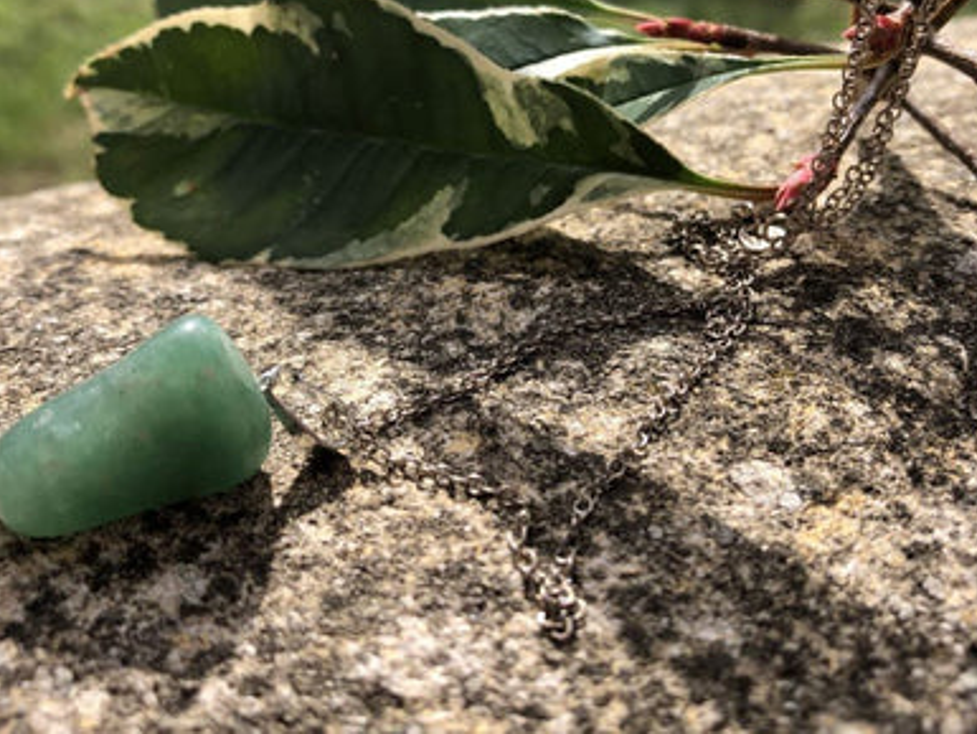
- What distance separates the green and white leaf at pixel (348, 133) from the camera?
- around 0.206 meters
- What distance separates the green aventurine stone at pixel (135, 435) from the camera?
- around 0.176 meters
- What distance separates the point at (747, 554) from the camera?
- around 0.176 meters
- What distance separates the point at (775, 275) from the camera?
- around 0.208 meters
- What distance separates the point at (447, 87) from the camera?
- around 0.199 meters
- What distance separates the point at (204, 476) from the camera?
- around 0.179 meters
